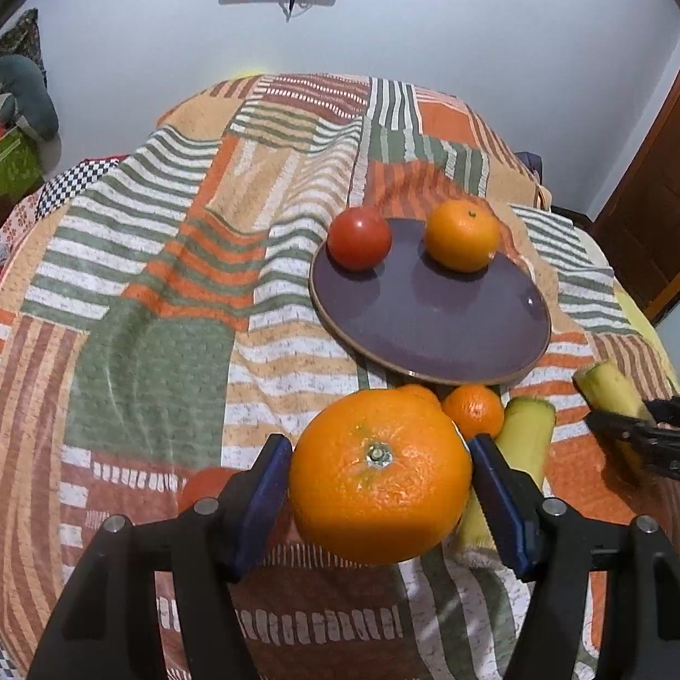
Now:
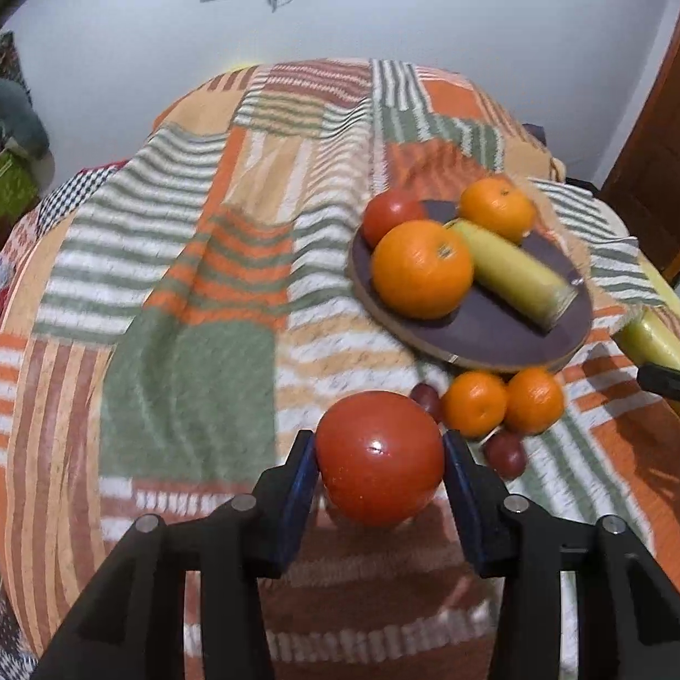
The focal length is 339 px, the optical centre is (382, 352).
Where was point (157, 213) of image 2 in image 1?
[146, 210]
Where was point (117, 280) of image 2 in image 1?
[102, 269]
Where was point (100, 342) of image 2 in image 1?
[79, 325]
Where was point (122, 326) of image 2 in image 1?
[100, 312]
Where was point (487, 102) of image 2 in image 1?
[481, 127]
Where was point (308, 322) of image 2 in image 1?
[265, 326]
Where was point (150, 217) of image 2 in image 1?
[139, 213]
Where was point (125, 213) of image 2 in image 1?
[117, 206]
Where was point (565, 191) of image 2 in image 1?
[544, 218]
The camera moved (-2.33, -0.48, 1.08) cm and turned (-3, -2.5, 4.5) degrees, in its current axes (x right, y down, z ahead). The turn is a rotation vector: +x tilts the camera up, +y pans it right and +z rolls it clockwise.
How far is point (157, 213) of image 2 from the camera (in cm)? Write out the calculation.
Match in image 1: (146, 210)
Lens distortion: too large to triangulate
Estimated depth ≈ 23.7 cm
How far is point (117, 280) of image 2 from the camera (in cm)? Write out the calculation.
Match in image 1: (102, 269)
Lens distortion: too large to triangulate
Estimated depth ≈ 19.9 cm
